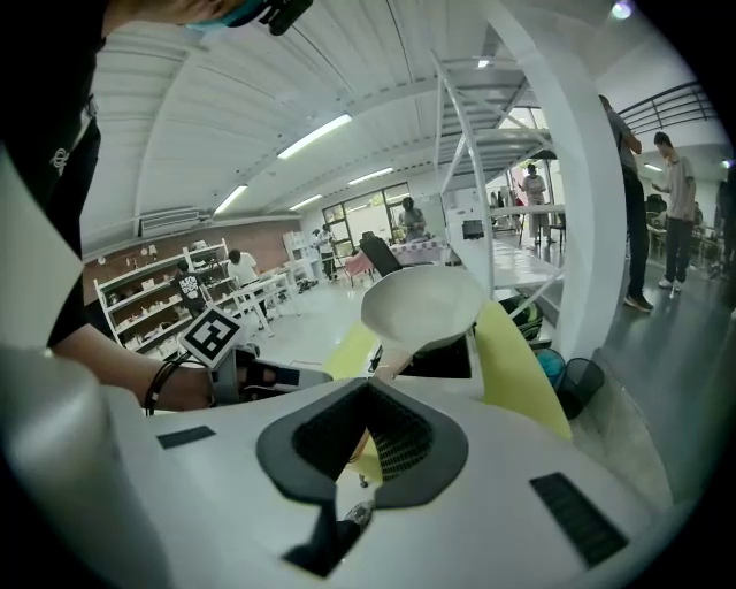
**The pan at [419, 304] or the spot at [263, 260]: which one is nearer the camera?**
The pan at [419, 304], by the look of it.

